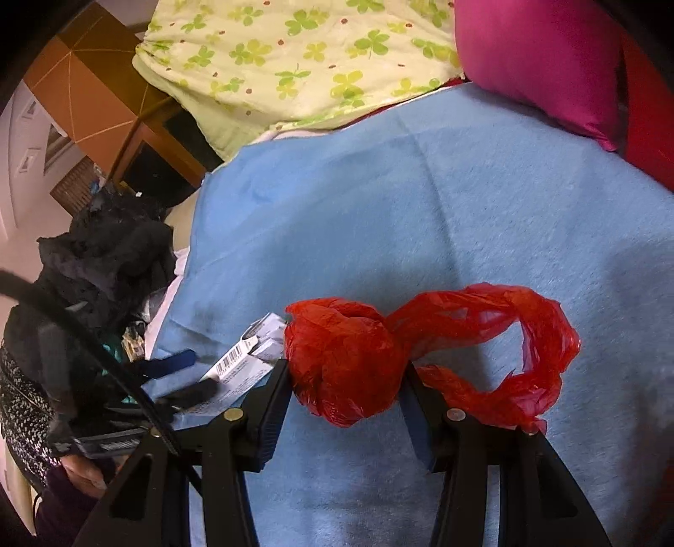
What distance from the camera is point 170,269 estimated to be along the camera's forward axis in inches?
23.15

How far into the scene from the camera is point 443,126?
279 mm

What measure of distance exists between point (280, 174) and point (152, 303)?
47.3 cm

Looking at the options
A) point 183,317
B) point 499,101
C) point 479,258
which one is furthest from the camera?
point 183,317

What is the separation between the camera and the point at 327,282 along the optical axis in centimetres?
23.5

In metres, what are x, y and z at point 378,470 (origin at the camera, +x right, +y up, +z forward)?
(0.022, -0.102, 0.127)

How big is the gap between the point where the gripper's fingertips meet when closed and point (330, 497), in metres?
0.09

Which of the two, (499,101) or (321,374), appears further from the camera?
(499,101)

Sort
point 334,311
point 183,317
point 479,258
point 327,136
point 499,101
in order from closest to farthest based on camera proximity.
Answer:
point 334,311 < point 479,258 < point 499,101 < point 183,317 < point 327,136

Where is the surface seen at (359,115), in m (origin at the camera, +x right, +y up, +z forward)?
(0.041, 0.417, 0.489)

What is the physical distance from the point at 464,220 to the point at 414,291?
2.82 inches

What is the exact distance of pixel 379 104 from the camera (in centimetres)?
46.9

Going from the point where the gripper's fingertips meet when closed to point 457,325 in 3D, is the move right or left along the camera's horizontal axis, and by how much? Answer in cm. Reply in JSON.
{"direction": "right", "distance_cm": 4.7}

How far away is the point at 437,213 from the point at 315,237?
140mm

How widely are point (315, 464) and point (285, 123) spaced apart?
678mm

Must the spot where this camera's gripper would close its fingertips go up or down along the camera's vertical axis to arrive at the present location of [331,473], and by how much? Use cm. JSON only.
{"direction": "down", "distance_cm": 7.8}

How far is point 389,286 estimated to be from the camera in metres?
0.19

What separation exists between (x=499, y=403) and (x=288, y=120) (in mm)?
764

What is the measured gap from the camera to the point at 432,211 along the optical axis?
7.98 inches

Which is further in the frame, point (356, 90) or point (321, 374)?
point (356, 90)

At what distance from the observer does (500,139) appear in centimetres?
20.8

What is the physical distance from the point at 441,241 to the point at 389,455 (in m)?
0.15

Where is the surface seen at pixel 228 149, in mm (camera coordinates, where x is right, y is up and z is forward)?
(-434, 568, 812)

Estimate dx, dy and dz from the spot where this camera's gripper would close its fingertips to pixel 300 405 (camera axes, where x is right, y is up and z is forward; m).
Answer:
(-0.032, -0.046, 0.053)

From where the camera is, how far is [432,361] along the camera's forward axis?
141mm

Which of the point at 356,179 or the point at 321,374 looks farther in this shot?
the point at 356,179

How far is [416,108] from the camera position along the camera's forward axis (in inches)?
14.42
